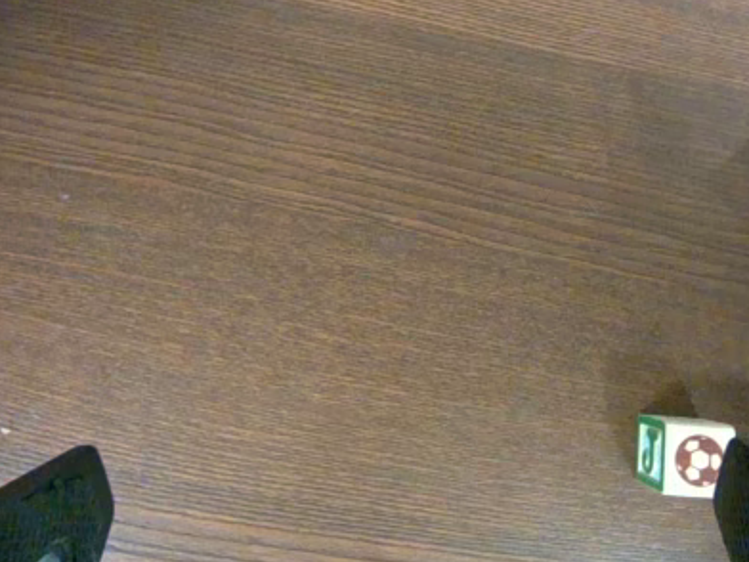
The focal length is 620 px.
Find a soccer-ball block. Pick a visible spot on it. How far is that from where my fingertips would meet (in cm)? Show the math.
Where the fingertips would meet: at (412, 477), depth ≈ 9.5 cm
Soccer-ball block: at (681, 444), depth ≈ 25.9 cm
Ahead = object depth - fingertip depth = 25.9 - 9.5 = 16.4 cm
Right of the fingertips ≈ 11.1 cm
Down from the fingertips ≈ 4.4 cm
Total distance = √(ahead² + right² + down²) = √(16.4² + 11.1² + 4.4²) = 20.3 cm
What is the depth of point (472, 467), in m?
0.283
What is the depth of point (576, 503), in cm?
28.3
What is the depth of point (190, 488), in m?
0.275
